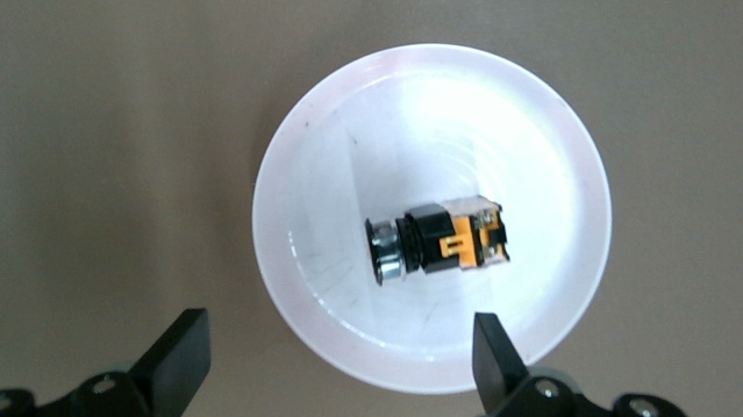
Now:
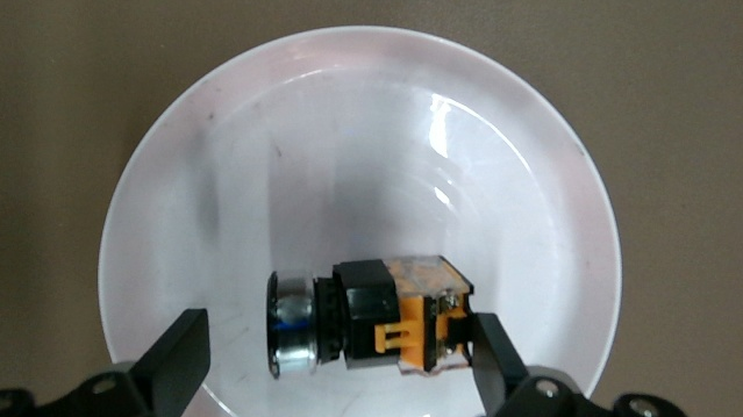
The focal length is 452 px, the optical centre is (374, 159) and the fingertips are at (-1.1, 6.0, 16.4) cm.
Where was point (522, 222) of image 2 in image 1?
[534, 162]
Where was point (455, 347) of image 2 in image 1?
[496, 248]
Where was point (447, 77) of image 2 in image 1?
[462, 70]
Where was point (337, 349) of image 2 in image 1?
[417, 260]
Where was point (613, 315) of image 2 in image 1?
[606, 215]
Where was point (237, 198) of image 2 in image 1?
[332, 176]
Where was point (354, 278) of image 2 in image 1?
[420, 214]
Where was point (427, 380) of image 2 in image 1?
[480, 274]
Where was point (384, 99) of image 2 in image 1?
[421, 92]
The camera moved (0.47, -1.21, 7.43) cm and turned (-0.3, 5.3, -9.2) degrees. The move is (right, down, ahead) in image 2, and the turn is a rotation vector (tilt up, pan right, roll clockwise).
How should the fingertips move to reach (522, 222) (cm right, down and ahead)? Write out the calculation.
Same point in image 1: (534, 162)
Lens distortion: small
Corrected for the turn = (534, 162) rotated by (0.3, -5.3, 9.2) degrees = (486, 181)
Disparity in y = 181 - 222 = -41 px
Pixels from centre = 181 - 159 = 22 px
Depth = (focal length * move down - pixels from centre * move ahead) / disparity = (452 * (-1.21) - 22 * 7.43) / (-41) = (-546.92 - 163.46) / (-41) = -710.38 / (-41) = 17.3 cm
Right of the camera = (x - centre x) * depth / focal length = (522 - 374) * 17.3 / 452 = 5.7 cm
Down from the camera = (y - centre y) * depth / focal length = (222 - 159) * 17.3 / 452 = 2.4 cm
Offset = (right, down, depth) - fingertips = (5.7, 2.4, 17.3) - (-1.1, 6.0, 16.4) = (6.8, -3.6, 0.9) cm
Between the fingers? no
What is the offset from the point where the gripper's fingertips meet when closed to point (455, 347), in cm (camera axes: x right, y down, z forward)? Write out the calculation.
Same point in image 1: (496, 248)
Lens distortion: small
Corrected for the turn = (496, 248) rotated by (0.3, -5.3, 9.2) degrees = (437, 259)
Disparity in y = 259 - 347 = -88 px
Pixels from centre = 259 - 159 = 100 px
Depth = (focal length * move down - pixels from centre * move ahead) / disparity = (452 * (-1.21) - 100 * 7.43) / (-88) = (-546.92 - 743) / (-88) = -1289.92 / (-88) = 14.7 cm
Right of the camera = (x - centre x) * depth / focal length = (455 - 374) * 14.7 / 452 = 2.6 cm
Down from the camera = (y - centre y) * depth / focal length = (347 - 159) * 14.7 / 452 = 6.1 cm
Offset = (right, down, depth) - fingertips = (2.6, 6.1, 14.7) - (-1.1, 6.0, 16.4) = (3.7, 0.1, -1.7) cm
Between the fingers? maybe
